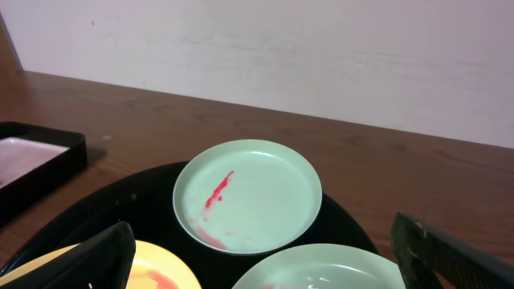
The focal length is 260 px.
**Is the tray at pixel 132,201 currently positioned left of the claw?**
Yes

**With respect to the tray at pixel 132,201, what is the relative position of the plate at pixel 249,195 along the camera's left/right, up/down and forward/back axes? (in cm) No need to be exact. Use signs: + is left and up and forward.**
[-15, 1, 0]

